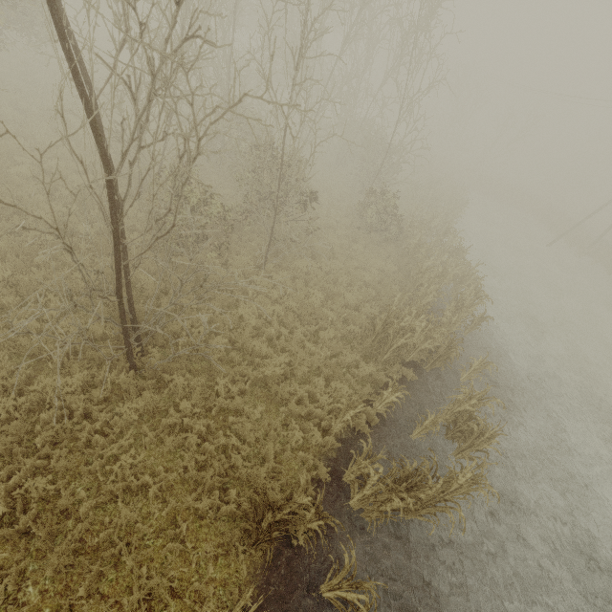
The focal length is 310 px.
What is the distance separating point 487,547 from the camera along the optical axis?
686 cm

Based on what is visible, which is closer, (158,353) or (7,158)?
(158,353)

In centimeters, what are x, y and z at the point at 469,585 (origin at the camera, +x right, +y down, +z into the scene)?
(332, 566, 620)

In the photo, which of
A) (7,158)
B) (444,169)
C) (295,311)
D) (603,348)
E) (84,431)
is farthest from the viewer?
(444,169)

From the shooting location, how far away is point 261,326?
362 inches

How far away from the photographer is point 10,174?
1077cm

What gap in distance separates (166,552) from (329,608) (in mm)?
2913

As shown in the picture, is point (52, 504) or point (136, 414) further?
point (136, 414)

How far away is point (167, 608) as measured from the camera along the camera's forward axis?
4.55 m

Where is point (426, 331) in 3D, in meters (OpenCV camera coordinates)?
(3.76, 0.79, 9.52)

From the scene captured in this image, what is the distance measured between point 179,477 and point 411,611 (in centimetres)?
490

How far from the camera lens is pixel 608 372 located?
48.4ft

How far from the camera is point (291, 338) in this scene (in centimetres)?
891

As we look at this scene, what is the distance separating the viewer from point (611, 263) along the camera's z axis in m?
28.8

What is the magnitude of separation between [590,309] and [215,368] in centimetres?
2487

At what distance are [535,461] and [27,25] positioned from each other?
27823 millimetres

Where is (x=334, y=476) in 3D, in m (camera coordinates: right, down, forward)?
(0.63, 3.80, 6.82)

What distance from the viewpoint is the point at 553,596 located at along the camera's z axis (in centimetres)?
658

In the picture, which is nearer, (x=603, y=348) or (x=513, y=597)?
(x=513, y=597)

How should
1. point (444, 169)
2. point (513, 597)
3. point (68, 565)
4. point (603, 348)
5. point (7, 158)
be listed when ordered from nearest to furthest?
1. point (68, 565)
2. point (513, 597)
3. point (7, 158)
4. point (603, 348)
5. point (444, 169)

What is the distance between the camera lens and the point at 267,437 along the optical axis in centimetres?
680
